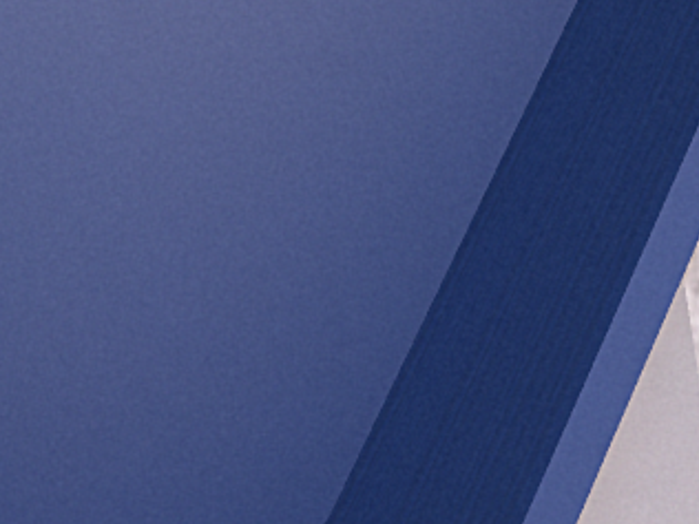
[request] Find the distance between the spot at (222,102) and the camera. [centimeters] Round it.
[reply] 21 centimeters
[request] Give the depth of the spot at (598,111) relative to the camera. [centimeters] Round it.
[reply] 22 centimeters
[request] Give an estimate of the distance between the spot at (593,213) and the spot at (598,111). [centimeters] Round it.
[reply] 2 centimeters
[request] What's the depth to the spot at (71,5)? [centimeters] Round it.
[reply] 20 centimeters
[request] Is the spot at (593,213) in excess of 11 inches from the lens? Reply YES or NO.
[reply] NO
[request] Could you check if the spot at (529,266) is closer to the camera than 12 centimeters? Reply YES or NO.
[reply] NO
